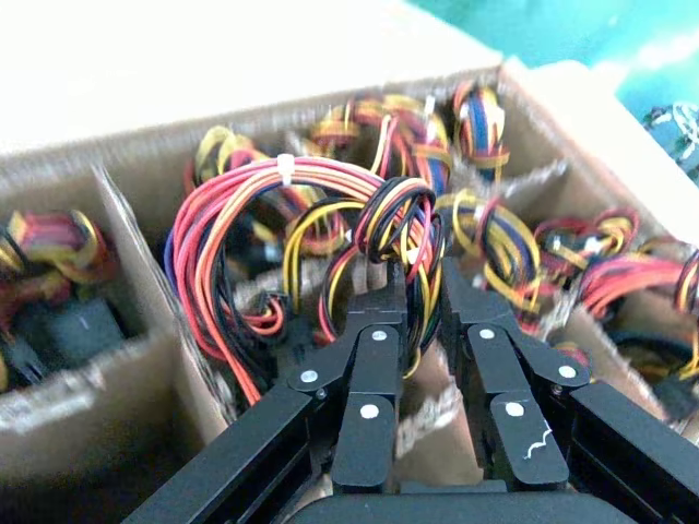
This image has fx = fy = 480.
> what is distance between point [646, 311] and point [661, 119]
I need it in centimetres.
About 261.2 centimetres.
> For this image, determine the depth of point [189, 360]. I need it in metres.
About 0.181 metres.
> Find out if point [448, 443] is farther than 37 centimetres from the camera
Nope.
